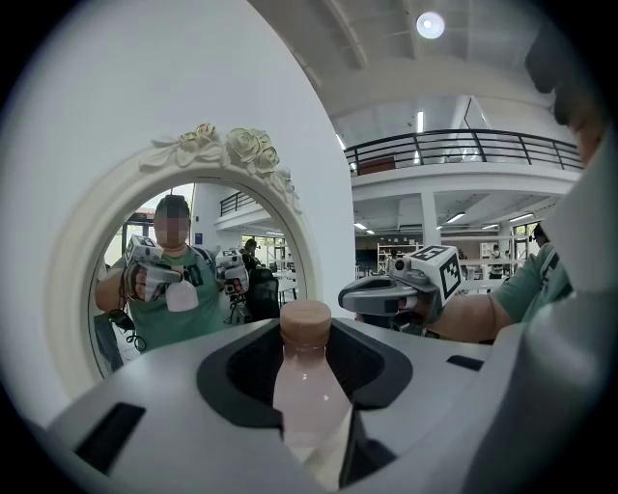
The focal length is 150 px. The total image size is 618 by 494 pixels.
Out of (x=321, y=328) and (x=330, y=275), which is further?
(x=330, y=275)

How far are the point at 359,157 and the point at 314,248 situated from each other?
3.399m

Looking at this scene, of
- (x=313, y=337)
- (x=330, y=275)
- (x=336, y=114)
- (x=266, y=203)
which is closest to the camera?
(x=313, y=337)

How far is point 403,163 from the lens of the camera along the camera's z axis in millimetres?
2495

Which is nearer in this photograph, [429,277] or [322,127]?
[429,277]

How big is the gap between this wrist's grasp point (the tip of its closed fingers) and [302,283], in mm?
294

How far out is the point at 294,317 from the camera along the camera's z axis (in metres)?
0.091

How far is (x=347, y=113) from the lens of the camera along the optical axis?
119.46 inches

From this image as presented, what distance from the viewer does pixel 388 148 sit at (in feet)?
8.407

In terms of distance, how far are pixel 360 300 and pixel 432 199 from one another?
2.833 m

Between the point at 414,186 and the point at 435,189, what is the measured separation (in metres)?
0.376

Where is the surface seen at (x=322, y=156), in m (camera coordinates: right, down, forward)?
(0.053, -0.352, 0.511)

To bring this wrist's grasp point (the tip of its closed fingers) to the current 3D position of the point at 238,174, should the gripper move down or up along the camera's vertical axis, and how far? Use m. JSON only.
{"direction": "up", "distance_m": 0.167}

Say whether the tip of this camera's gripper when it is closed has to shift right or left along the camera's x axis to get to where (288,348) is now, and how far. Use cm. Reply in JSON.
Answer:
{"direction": "left", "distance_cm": 2.3}

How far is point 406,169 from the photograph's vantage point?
2.158 metres

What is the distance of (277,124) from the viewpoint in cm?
27.8

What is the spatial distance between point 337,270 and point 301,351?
1.710 ft

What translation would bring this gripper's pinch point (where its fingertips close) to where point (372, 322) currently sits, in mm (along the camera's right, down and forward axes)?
(97, 71, 103)

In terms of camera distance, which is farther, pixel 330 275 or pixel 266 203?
pixel 330 275

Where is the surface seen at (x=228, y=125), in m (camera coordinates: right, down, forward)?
(-0.116, -0.176, 0.159)

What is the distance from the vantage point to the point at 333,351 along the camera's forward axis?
0.297 feet

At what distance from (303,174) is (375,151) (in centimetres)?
336.8

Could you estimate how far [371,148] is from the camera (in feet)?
9.044

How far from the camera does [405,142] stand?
7.784 feet

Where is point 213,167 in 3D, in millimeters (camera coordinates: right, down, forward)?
(-127, -108, 162)

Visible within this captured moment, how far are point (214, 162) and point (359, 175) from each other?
3262 mm

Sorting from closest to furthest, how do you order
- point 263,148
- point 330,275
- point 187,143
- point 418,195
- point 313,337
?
point 313,337
point 187,143
point 263,148
point 330,275
point 418,195
